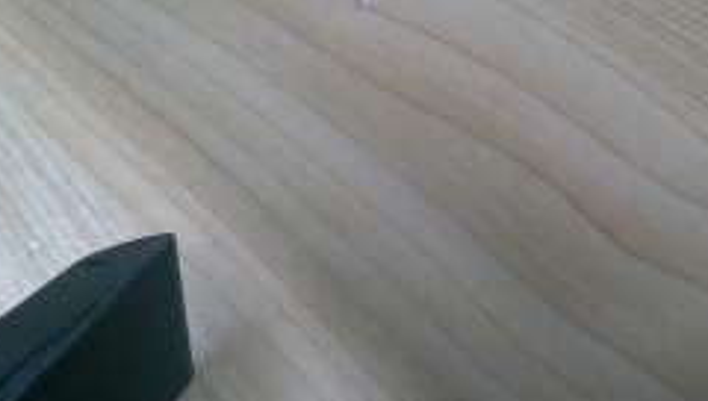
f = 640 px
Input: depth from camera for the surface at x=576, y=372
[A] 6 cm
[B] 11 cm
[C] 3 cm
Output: B
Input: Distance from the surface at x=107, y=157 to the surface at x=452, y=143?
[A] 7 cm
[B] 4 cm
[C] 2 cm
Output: A
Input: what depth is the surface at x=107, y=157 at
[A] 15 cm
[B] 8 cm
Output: A
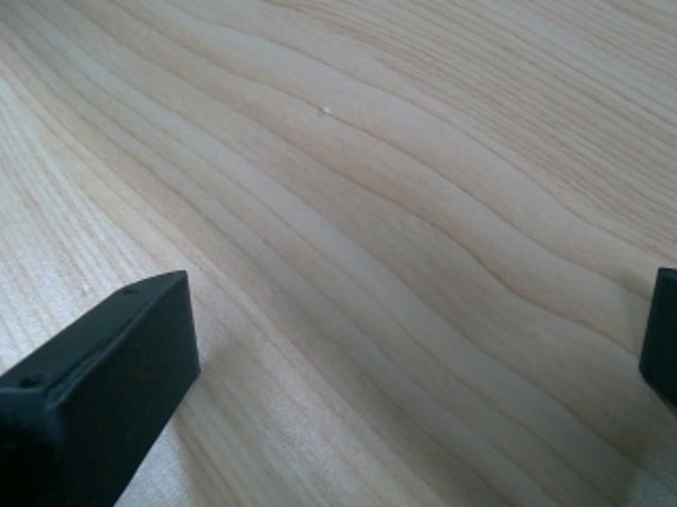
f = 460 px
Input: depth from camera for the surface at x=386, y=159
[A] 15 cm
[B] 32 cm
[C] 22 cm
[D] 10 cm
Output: A
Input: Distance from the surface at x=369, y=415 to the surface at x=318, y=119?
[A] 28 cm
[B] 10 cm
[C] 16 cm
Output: B
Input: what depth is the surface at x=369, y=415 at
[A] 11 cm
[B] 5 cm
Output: A
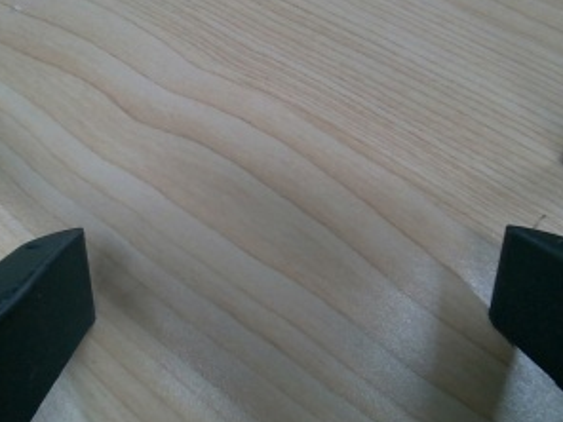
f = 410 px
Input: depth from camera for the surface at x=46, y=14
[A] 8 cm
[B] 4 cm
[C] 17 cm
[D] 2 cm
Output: C
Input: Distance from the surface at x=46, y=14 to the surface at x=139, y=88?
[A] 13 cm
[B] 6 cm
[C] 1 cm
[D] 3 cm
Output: B
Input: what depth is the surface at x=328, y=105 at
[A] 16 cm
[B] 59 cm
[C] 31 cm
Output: A
